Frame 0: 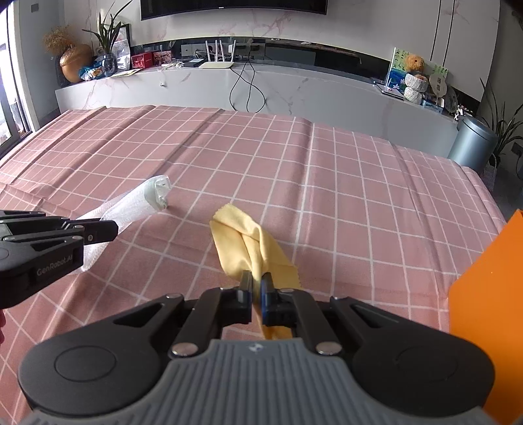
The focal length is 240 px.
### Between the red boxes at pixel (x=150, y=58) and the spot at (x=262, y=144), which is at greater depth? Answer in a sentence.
Between the red boxes at pixel (x=150, y=58) and the spot at (x=262, y=144), the more distant from the lens is the red boxes at pixel (x=150, y=58).

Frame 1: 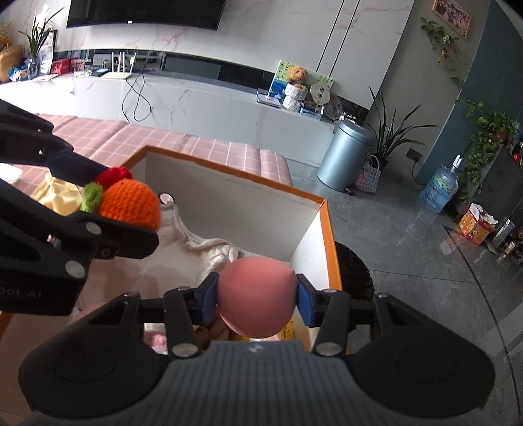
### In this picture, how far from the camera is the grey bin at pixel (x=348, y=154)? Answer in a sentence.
The distance from the camera to the grey bin at pixel (x=348, y=154) is 51.7 inches.

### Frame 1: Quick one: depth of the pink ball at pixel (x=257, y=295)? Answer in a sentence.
The range from the camera to the pink ball at pixel (x=257, y=295) is 4.6 inches.

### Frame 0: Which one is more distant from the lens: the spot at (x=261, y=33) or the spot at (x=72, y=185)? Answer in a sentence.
Of the spot at (x=261, y=33) and the spot at (x=72, y=185), the one farther from the camera is the spot at (x=261, y=33).

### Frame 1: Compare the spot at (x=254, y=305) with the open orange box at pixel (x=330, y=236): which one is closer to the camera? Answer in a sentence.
Between the spot at (x=254, y=305) and the open orange box at pixel (x=330, y=236), the one that comes first in depth is the spot at (x=254, y=305).

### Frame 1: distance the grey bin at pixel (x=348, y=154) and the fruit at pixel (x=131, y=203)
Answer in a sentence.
Between the grey bin at pixel (x=348, y=154) and the fruit at pixel (x=131, y=203), the distance is 54.5 inches.

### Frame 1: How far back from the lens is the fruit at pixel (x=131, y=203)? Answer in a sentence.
The fruit at pixel (x=131, y=203) is at a depth of 4.6 inches.

